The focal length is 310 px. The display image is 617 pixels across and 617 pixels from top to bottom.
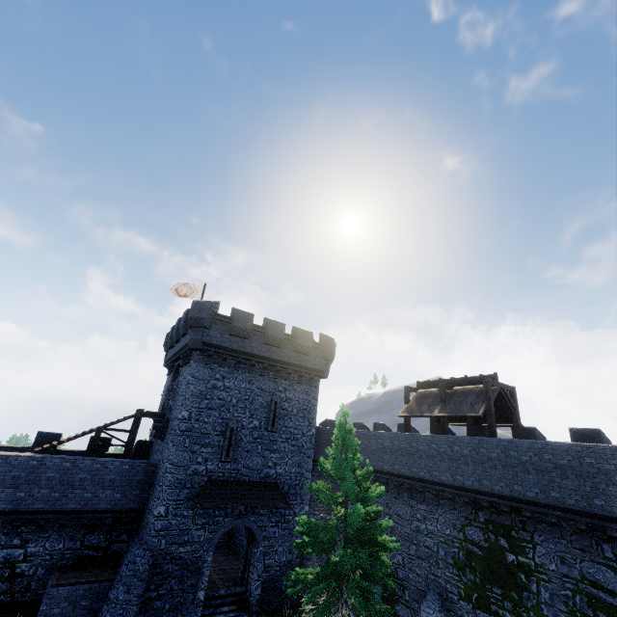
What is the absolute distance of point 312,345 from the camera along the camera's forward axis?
24.3 meters

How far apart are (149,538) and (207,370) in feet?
29.8

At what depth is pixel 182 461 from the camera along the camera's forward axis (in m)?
17.9

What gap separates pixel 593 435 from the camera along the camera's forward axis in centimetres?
1609

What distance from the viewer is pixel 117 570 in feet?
55.1

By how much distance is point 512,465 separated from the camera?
1508cm

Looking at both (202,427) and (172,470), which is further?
(202,427)

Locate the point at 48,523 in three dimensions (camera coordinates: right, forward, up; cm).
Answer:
(-1417, 1683, -1170)

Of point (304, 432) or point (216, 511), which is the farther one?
point (304, 432)

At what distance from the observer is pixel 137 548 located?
16.2 meters

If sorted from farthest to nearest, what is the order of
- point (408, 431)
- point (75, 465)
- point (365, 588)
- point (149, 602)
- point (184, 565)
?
point (408, 431) > point (75, 465) > point (184, 565) > point (149, 602) > point (365, 588)

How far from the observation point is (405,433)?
20.8 meters

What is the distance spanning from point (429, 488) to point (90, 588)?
61.6ft

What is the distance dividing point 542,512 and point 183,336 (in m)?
22.6

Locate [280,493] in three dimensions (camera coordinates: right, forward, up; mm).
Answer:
(-1845, 20016, -11978)

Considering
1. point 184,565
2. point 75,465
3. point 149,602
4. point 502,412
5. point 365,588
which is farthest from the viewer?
point 502,412

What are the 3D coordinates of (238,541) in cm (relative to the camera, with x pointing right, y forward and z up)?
(-549, 2423, -1829)

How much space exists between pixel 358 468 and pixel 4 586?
61.1 ft

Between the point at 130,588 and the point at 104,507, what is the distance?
485 cm

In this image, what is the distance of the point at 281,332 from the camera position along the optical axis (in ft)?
74.4

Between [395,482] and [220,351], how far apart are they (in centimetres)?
1454

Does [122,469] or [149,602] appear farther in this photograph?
[122,469]

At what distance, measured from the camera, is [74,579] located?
611 inches
